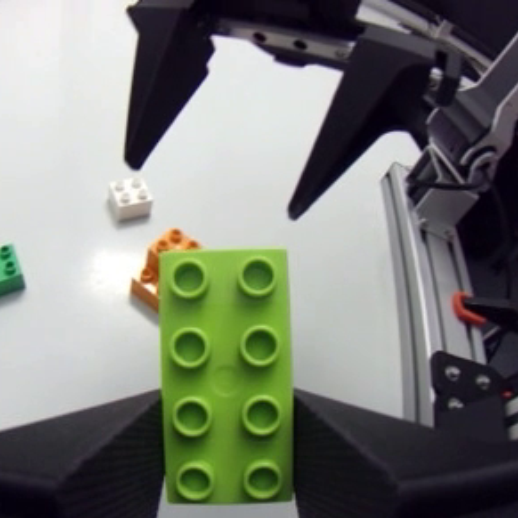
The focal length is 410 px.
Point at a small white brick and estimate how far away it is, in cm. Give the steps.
Position in the image: (130, 198)
Edges: (109, 204), (150, 193)
Apparent size = sqrt((150 - 109)^2 + (204 - 193)^2) = 42 px
Physical size: about 3.7 cm
Depth = focal length * physical size / apparent size = 410 * 3.7 / 42 = 36.1 cm
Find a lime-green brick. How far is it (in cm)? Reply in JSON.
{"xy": [228, 372], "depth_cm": 9.6}
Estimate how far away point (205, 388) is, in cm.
9.5
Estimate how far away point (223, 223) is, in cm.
37.5
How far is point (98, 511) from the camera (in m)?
0.052
